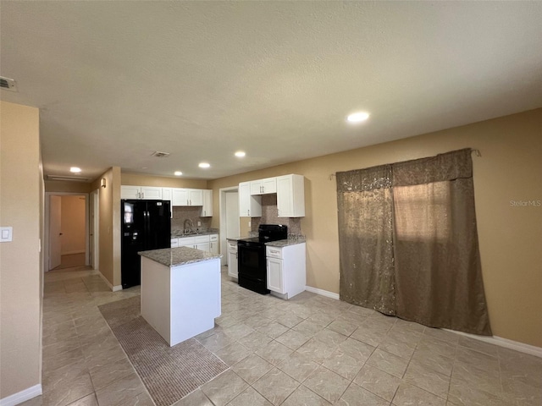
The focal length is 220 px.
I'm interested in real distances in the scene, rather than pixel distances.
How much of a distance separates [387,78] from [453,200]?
6.20 feet

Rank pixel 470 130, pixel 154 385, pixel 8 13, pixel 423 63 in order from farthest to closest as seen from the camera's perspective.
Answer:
1. pixel 470 130
2. pixel 154 385
3. pixel 423 63
4. pixel 8 13

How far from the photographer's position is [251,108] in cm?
199

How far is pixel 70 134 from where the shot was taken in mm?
2504

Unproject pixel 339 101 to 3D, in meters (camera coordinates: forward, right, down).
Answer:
(1.89, 0.60, -0.89)

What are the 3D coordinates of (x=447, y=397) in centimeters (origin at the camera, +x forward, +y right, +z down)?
(173, 141, 155)

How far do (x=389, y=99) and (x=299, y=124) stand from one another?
2.93ft

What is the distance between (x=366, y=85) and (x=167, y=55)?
1.40 m

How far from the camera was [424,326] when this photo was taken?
2.75 metres

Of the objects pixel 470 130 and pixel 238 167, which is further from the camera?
pixel 238 167

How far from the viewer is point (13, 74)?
142 cm

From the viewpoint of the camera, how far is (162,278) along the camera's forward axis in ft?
8.61

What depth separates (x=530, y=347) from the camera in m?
2.19

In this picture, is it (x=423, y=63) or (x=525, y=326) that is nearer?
(x=423, y=63)

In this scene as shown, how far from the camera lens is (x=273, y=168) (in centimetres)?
472

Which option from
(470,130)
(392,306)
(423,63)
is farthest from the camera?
(392,306)

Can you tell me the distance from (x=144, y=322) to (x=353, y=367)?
2702 mm

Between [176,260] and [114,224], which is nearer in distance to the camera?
[176,260]

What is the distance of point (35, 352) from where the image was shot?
1815 millimetres

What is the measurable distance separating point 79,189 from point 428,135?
8282 millimetres

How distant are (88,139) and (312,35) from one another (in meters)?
2.96

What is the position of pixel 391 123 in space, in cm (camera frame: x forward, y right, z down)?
(243, 136, -89)

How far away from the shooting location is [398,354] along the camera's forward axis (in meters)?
2.23
